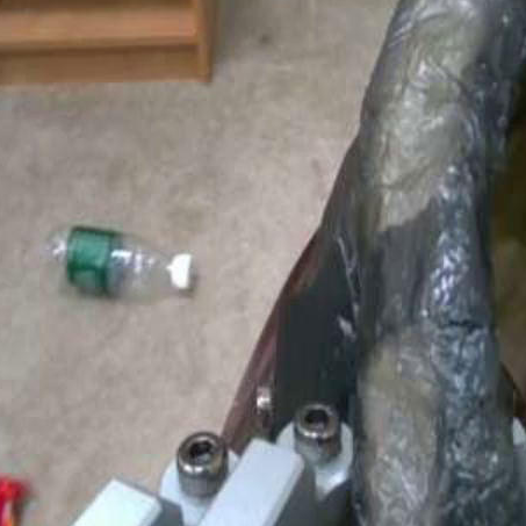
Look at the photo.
The breadth of the green label is about 5.3 centimetres.
The estimated depth of the green label from the camera is 66.4 centimetres.
The z-distance from the camera to the small red wrapper is 53.1 centimetres.
